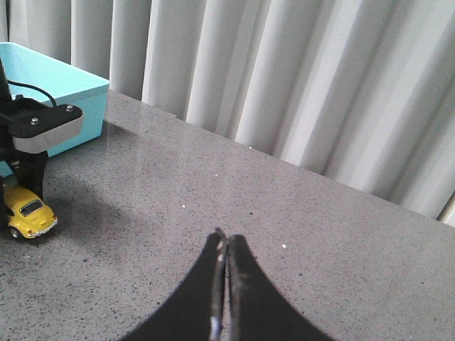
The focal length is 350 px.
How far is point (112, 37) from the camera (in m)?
0.741
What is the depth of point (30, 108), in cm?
35.2
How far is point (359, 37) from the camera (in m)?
0.569
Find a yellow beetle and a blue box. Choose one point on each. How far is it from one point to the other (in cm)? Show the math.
Yellow beetle: pixel (32, 218), depth ≈ 38.6 cm
Blue box: pixel (70, 84), depth ≈ 61.1 cm
Offset across the image ≈ 20.6 cm
Depth offset = 61.1 − 38.6 = 22.5 cm
Straight-line distance = √(offset across the image² + depth offset²) = √(20.6² + 22.5²) = 30.5 cm
